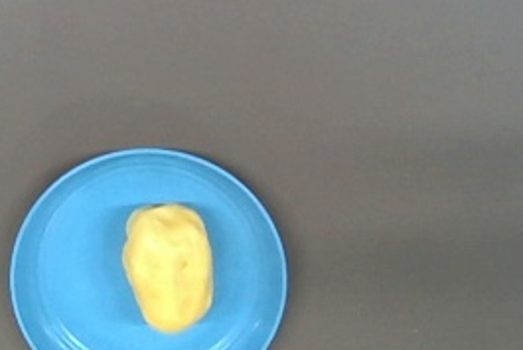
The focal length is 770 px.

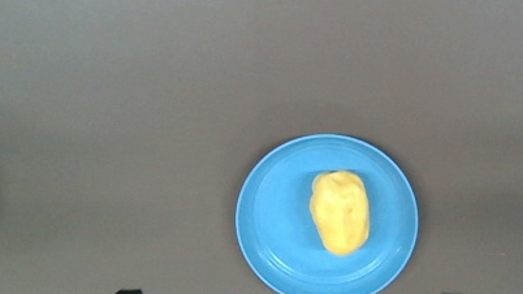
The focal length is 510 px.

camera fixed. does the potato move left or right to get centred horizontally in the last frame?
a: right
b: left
b
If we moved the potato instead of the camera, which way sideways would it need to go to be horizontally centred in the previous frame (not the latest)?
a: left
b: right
b
